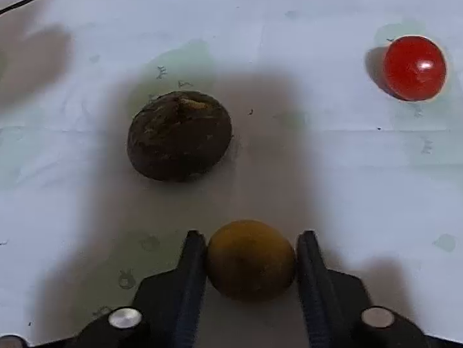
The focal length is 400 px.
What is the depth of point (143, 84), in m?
0.197
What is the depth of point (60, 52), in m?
0.232
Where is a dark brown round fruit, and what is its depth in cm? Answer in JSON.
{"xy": [180, 134], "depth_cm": 14.4}
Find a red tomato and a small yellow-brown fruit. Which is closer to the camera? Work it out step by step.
Red tomato: at (414, 67), depth ≈ 15.5 cm
Small yellow-brown fruit: at (249, 259), depth ≈ 10.9 cm
Depths: 10.9 < 15.5
Closer to the camera: small yellow-brown fruit
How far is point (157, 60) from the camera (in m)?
0.209
